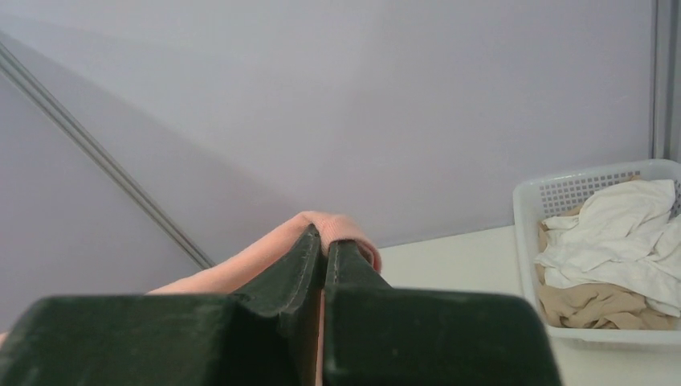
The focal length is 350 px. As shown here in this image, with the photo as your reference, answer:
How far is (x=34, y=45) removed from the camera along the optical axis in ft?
2.496

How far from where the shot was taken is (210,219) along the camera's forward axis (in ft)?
3.323

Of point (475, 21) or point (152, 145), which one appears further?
point (152, 145)

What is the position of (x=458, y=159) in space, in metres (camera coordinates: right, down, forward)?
(0.255, -0.066, 0.724)

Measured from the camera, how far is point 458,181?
0.758 metres

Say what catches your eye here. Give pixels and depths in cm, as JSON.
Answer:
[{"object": "basket", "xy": [525, 209], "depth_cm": 69.9}, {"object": "white shirt", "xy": [623, 233], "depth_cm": 58.3}, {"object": "beige shirt", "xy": [590, 303], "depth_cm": 50.8}]

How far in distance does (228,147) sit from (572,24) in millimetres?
715

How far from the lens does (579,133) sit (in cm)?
63.7

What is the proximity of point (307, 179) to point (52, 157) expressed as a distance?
2.046ft

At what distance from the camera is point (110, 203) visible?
3.046ft

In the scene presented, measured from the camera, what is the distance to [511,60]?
583mm

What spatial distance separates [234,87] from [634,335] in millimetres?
776

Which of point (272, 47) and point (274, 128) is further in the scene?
point (274, 128)

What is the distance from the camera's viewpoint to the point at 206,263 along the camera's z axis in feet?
3.756

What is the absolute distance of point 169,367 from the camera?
0.098 ft

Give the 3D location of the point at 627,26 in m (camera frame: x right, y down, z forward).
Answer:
(0.444, -0.252, 0.521)

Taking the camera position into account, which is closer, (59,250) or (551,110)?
(551,110)

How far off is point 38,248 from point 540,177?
3.622 feet
